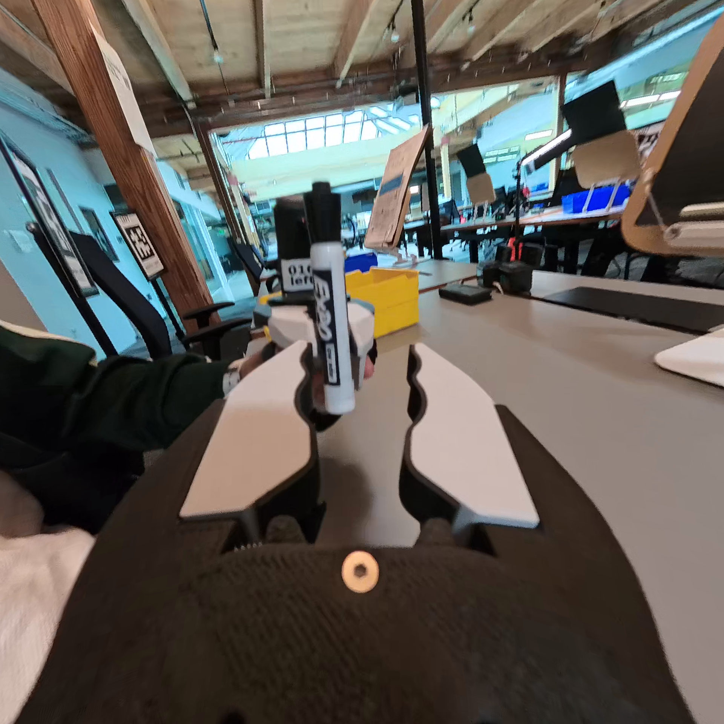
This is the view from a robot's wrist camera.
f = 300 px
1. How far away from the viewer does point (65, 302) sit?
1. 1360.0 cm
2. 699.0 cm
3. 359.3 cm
3.
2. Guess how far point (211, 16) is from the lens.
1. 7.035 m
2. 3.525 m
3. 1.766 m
2.
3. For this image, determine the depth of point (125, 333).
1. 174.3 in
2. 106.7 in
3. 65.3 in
1.
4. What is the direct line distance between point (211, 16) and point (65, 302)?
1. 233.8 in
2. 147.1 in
2.
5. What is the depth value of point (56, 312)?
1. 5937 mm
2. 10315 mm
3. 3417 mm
3.
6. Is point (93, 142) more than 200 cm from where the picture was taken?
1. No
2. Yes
2.
